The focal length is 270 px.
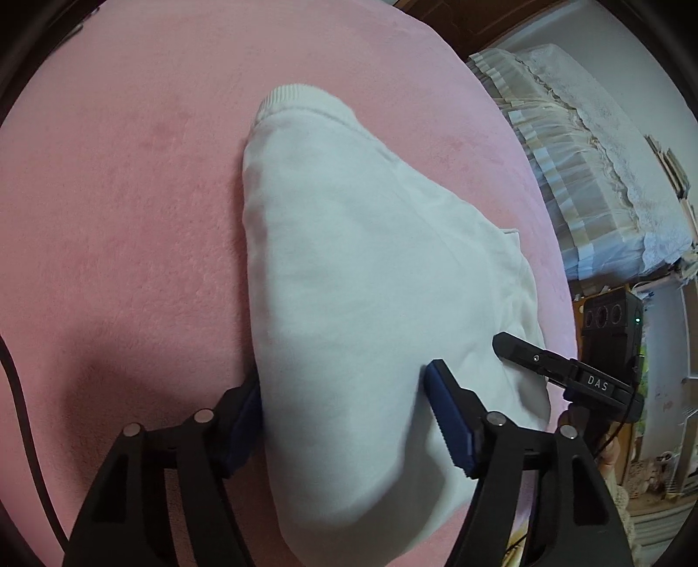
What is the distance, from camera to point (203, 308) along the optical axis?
0.086 meters

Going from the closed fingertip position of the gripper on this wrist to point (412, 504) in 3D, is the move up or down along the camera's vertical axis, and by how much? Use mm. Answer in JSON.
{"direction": "down", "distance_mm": 58}

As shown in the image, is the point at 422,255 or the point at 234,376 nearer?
the point at 234,376

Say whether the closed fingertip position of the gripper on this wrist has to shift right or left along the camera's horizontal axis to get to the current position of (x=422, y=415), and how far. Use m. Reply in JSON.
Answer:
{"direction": "right", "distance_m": 0.032}

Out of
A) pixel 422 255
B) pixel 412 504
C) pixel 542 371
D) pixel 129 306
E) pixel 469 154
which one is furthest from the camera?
pixel 469 154

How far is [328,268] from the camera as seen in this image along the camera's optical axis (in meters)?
0.090

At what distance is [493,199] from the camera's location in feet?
0.803

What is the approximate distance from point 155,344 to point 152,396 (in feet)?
0.059

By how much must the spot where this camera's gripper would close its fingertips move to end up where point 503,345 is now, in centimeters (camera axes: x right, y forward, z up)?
(11.4, 4.0, -0.1)

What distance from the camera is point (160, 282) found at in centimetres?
7.8

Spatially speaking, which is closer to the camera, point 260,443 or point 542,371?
point 260,443

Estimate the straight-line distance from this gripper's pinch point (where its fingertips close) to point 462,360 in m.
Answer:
0.066

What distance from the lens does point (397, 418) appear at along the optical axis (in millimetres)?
94

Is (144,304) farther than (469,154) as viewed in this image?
No

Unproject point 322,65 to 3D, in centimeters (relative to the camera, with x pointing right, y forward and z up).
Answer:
(-2.0, 15.9, 18.9)

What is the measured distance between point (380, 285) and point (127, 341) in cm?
9.6

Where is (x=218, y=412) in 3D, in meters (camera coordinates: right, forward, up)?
(-0.039, 0.070, -0.035)

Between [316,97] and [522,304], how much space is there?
0.232 m

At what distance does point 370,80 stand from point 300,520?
0.306 metres

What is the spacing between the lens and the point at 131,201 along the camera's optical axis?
0.074m

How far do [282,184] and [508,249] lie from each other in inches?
7.88

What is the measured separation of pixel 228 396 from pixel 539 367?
0.205m

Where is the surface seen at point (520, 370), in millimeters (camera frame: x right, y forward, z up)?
(142, 182, -60)

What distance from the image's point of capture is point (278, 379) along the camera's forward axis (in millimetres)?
79

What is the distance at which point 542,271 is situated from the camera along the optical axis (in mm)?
288

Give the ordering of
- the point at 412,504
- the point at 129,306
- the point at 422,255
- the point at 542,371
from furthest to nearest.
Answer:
the point at 542,371 → the point at 422,255 → the point at 412,504 → the point at 129,306

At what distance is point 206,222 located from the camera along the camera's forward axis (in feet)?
0.302
